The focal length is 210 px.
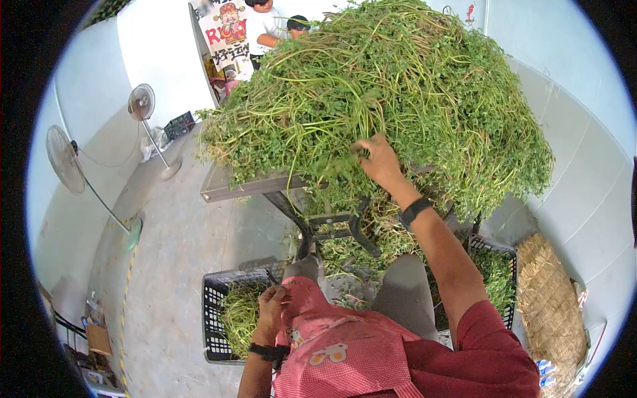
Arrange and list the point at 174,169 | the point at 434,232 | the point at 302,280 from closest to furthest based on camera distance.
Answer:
the point at 434,232 → the point at 302,280 → the point at 174,169

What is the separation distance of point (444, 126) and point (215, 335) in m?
1.215

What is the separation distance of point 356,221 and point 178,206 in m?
1.562

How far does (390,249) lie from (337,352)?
902 mm

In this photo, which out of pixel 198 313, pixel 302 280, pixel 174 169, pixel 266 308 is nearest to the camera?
pixel 266 308

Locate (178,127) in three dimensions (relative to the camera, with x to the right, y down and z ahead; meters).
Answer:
(-2.722, -1.291, 2.530)

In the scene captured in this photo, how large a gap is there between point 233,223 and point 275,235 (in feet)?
1.120

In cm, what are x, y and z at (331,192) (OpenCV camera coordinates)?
(-2.3, -4.0, 78.3)

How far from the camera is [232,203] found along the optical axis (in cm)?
139.2

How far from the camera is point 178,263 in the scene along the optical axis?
3.498 ft

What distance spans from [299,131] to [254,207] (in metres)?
1.041

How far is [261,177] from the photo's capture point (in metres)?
0.495

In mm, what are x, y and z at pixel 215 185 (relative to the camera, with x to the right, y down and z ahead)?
(-339, -50, 499)

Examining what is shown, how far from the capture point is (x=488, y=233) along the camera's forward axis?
1.200m

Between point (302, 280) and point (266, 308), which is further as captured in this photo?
point (302, 280)

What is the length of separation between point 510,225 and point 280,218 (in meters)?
1.601

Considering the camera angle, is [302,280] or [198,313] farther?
[198,313]

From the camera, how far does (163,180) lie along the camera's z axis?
1674 mm

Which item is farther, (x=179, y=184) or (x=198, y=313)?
(x=179, y=184)

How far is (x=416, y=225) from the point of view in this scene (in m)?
0.329

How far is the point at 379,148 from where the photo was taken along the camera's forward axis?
1.258 ft

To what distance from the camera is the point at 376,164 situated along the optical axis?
0.382 metres

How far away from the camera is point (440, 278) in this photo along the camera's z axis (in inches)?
11.19
